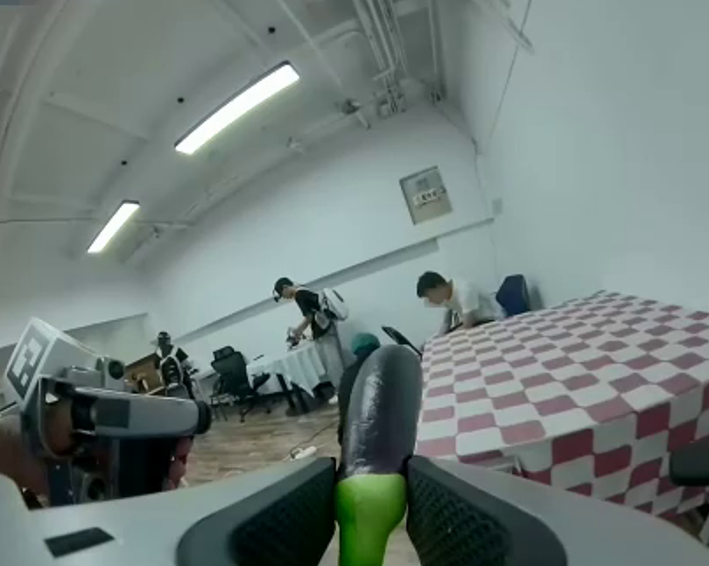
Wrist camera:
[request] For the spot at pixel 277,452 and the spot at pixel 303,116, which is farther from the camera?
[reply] The spot at pixel 303,116.
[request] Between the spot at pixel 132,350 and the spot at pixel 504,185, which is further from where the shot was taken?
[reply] The spot at pixel 132,350.
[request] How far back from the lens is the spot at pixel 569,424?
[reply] 0.36 metres.
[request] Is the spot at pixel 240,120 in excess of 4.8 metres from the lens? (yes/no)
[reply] No.
